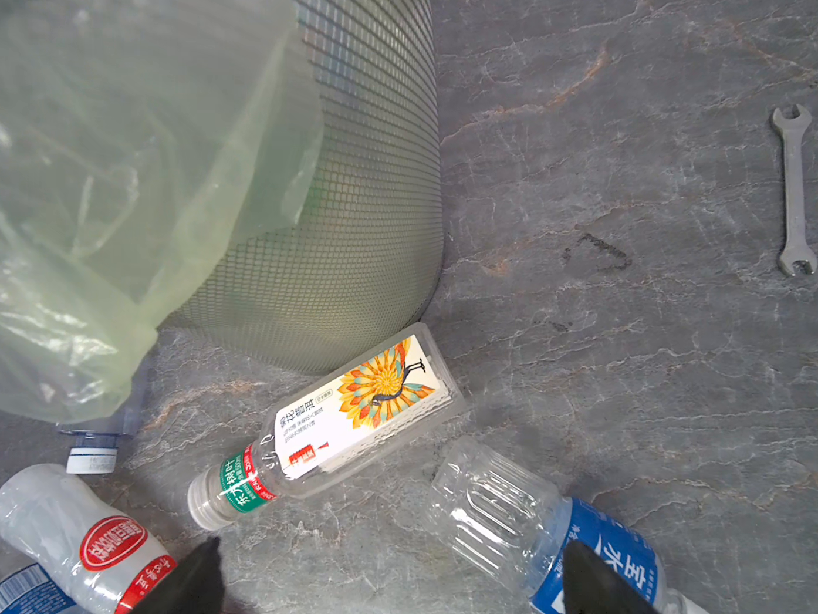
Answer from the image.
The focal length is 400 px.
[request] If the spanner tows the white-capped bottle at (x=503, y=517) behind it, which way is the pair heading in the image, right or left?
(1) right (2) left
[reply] (1) right
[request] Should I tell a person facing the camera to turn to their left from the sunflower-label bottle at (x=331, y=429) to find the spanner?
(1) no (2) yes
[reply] (2) yes
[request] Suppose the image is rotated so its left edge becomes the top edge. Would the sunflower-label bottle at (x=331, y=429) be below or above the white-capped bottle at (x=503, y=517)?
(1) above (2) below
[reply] (1) above
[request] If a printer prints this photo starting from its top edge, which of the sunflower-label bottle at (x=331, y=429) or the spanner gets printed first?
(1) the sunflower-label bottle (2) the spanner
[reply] (2) the spanner
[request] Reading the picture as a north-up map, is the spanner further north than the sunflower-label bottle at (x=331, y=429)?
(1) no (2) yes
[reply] (2) yes
